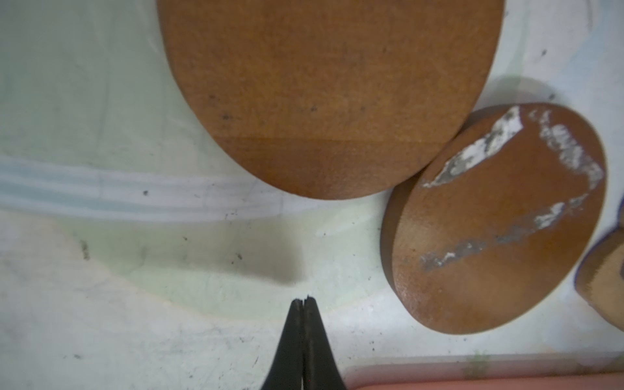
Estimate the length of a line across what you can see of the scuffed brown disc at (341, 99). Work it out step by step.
True size ~ 10.2 cm
Edges: (186, 99), (475, 99)
Size in the image = 475 - 186 = 289 px
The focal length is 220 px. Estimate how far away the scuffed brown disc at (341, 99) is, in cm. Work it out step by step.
Depth = focal length * true size / size in the image = 220 * 10.2 / 289 = 7.8 cm
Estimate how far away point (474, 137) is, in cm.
8.7
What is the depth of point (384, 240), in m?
0.10
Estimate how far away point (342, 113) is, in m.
0.08
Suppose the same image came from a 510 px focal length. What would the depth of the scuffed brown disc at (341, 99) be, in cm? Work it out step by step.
Depth = focal length * true size / size in the image = 510 * 10.2 / 289 = 18.0 cm
